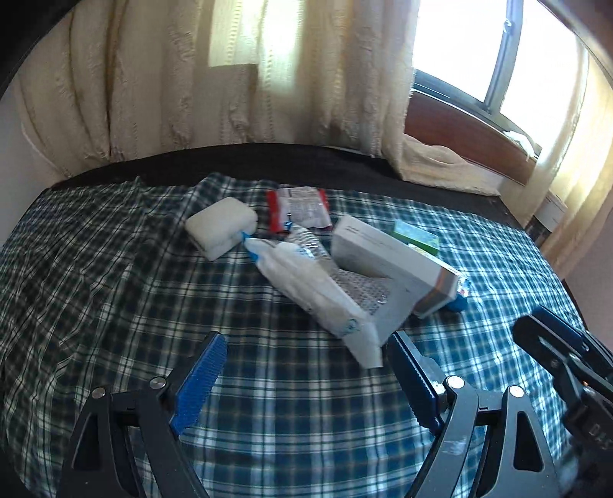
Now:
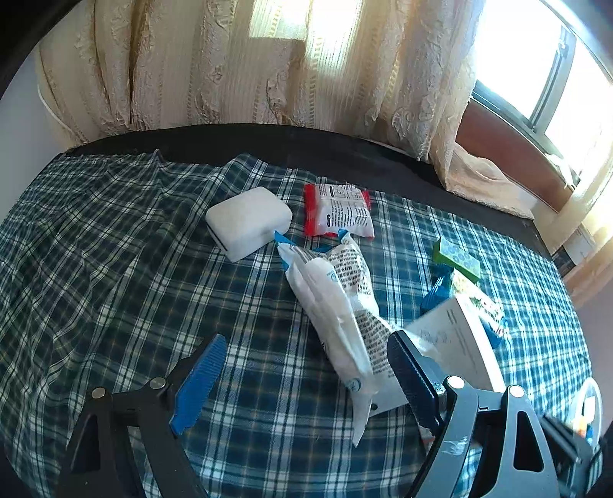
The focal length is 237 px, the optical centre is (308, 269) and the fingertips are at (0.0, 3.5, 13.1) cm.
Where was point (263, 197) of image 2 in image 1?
[232, 206]
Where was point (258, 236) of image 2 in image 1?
[230, 238]
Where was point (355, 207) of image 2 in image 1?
[312, 204]
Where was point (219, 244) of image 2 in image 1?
[199, 248]
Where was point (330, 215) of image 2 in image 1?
[290, 212]
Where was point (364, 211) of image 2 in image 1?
[320, 206]
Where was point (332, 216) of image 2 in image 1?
[292, 213]
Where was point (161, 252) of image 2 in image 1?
[151, 258]
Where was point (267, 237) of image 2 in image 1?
[239, 238]
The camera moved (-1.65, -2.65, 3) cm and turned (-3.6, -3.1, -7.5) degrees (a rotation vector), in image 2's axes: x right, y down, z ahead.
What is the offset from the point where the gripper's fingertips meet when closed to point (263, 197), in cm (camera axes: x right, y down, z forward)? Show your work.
Same point in image 1: (232, 206)
Lens distortion: too large to triangulate
Estimated depth ≈ 19.0 cm
Right of the camera ≈ -3.8 cm
Down from the camera ≈ -6.1 cm
From the fingertips = (right, down, depth) - fingertips = (-3.8, -6.1, 19.0) - (0.0, 3.5, 13.1) = (-3.8, -9.6, 5.9) cm
If I closed now, would that point be between the fingertips? no
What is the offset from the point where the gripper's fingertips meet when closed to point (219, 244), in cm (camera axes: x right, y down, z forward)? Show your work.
Same point in image 1: (199, 248)
Lens distortion: too large to triangulate
Estimated depth ≈ 17.9 cm
Right of the camera ≈ -7.1 cm
Down from the camera ≈ -2.0 cm
From the fingertips = (right, down, depth) - fingertips = (-7.1, -2.0, 17.9) - (0.0, 3.5, 13.1) = (-7.1, -5.5, 4.8) cm
If I closed now, would that point be between the fingertips? no
